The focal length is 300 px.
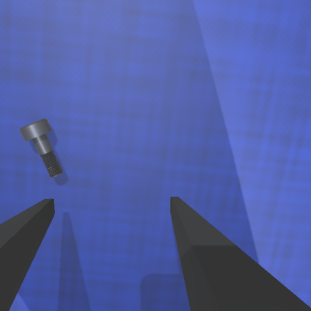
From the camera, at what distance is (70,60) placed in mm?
118

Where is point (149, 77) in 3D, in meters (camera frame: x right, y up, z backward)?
(-0.003, 0.031, -0.122)

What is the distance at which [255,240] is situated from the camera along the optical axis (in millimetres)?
140

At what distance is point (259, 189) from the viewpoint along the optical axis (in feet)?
0.444

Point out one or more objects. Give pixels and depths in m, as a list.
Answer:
- bolt [42, 145]: 0.115 m

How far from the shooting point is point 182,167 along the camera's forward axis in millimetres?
130

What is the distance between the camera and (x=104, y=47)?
118 millimetres

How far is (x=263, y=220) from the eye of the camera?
0.454 feet

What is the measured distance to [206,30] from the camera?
120 millimetres

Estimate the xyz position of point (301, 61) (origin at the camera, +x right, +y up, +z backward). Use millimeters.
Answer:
(59, 38, -125)

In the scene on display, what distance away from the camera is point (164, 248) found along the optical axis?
0.138m
